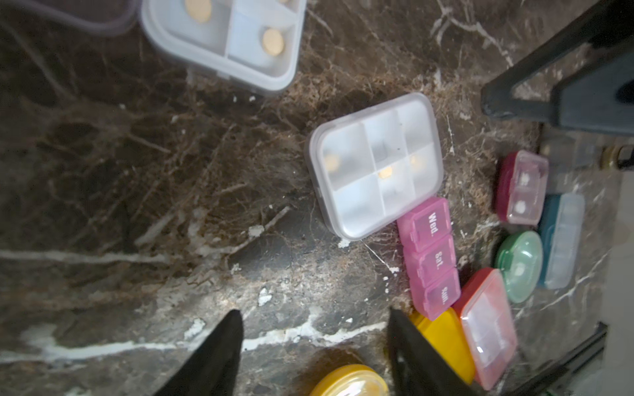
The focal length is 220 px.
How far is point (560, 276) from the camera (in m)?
0.279
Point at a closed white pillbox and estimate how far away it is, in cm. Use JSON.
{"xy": [375, 164], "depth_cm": 13.9}
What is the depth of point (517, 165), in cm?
21.7
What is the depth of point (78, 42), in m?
0.092
